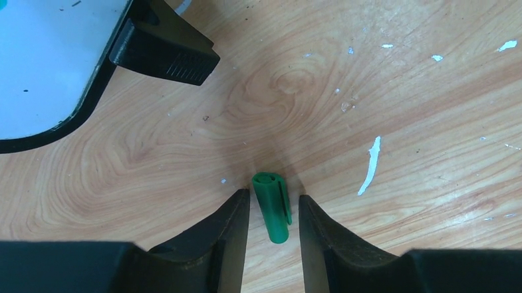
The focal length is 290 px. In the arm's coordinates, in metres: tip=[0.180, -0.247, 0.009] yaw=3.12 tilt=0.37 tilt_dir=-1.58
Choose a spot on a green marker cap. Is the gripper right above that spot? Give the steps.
Green marker cap: pixel (270, 186)
Where the gripper would land: (272, 198)
Error right in the picture ≈ 0.000 m
Error up in the picture ≈ 0.012 m
Picture right, in the arm's axes = (cos(yaw), sin(yaw)) = (cos(3.12), sin(3.12)) = (-1.000, 0.022)
Picture up, in the arm's axes = (-sin(yaw), cos(yaw)) = (-0.022, -1.000)
Move = error right × picture right + error up × picture up = 0.000 × (-1.000, 0.022) + 0.012 × (-0.022, -1.000) = (0.000, -0.012) m
Goal = tip + move = (0.180, -0.247) + (0.000, -0.012) = (0.180, -0.259) m
Length of the move = √(0.000² + (-0.012)²) = 0.012 m
Lined up (within 0.02 m)? 0.012 < 0.02, so yes
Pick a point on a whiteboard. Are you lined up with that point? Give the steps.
Whiteboard: pixel (48, 34)
Where the gripper would land: (272, 198)
Error right in the picture ≈ -0.056 m
Error up in the picture ≈ 0.081 m
Picture right, in the arm's axes = (cos(yaw), sin(yaw)) = (cos(3.12), sin(3.12)) = (-1.000, 0.022)
Picture up, in the arm's axes = (-sin(yaw), cos(yaw)) = (-0.022, -1.000)
Move = error right × picture right + error up × picture up = -0.056 × (-1.000, 0.022) + 0.081 × (-0.022, -1.000) = (0.054, -0.082) m
Goal = tip + move = (0.180, -0.247) + (0.054, -0.082) = (0.234, -0.329) m
Length of the move = √(0.054² + (-0.082)²) = 0.098 m
Lined up (within 0.02 m)? 0.098 ≥ 0.02, so no
